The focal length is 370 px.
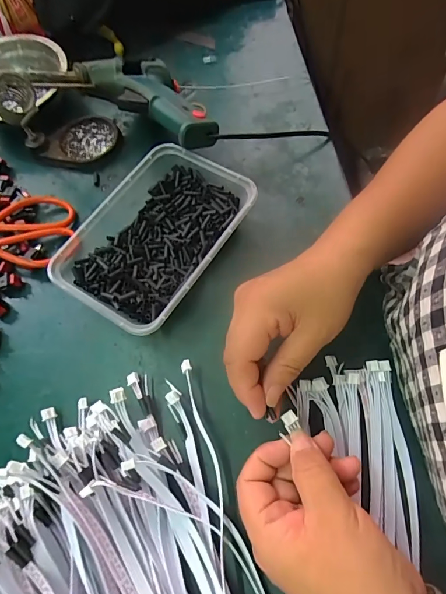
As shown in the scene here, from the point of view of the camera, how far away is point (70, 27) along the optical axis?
43.4cm

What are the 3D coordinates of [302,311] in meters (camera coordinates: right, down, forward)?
(0.048, 0.009, 0.217)

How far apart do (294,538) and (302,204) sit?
275mm

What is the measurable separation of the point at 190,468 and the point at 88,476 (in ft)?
0.223

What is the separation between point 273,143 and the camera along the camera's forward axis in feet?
1.255

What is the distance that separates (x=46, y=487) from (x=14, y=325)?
0.152 m

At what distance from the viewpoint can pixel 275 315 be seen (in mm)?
215

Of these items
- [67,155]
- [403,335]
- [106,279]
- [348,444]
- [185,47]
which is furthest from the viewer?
[185,47]

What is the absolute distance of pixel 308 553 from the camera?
18.4 cm

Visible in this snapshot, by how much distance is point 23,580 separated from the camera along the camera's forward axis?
0.229 meters

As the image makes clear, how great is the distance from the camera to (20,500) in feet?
0.817

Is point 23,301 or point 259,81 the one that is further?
point 259,81

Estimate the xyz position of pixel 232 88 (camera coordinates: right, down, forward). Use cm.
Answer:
(1.2, -23.3, 42.1)

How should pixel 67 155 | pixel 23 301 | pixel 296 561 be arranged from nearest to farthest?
pixel 296 561
pixel 23 301
pixel 67 155

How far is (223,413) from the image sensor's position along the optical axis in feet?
0.970

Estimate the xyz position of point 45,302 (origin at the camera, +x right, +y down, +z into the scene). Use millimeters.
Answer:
(-158, 5, 346)

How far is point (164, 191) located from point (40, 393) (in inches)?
8.12

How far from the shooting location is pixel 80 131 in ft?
1.373

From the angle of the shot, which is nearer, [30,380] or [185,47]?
[30,380]

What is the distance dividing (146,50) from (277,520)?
510 mm

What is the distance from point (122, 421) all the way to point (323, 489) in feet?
0.462

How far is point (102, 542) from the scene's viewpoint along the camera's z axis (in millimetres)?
239

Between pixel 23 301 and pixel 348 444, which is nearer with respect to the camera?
pixel 348 444
